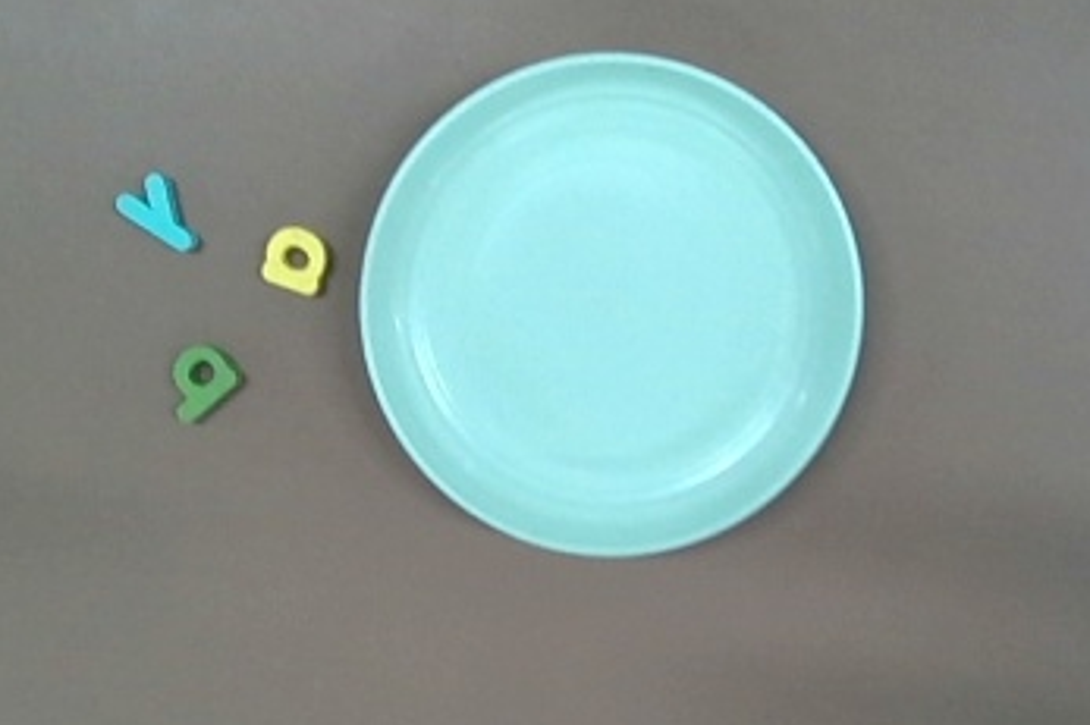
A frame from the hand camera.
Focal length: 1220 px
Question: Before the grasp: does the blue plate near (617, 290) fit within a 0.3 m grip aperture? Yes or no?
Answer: yes

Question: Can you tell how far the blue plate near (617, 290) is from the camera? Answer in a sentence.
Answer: In camera coordinates, the blue plate near (617, 290) has a depth of 499 mm.

